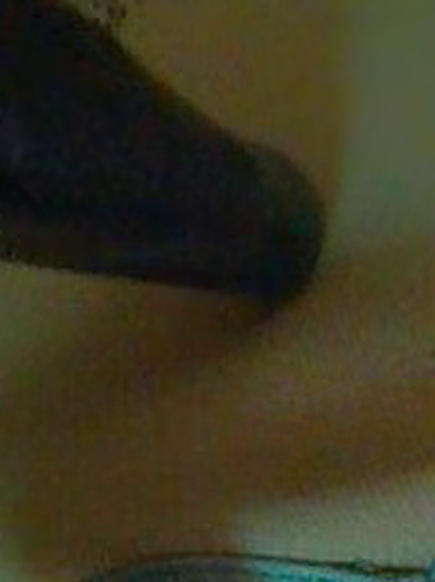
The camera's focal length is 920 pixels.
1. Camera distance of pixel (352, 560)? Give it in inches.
Roughly 2.9 in
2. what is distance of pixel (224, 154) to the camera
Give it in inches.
Roughly 3.0 in
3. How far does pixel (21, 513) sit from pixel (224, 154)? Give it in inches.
Roughly 1.7 in
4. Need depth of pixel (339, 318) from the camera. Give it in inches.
Roughly 3.5 in
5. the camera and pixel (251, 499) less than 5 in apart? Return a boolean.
True
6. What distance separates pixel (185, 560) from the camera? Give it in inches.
Roughly 3.3 in
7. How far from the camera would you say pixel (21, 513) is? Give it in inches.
Roughly 3.8 in
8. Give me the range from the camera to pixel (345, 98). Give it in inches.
Roughly 3.9 in
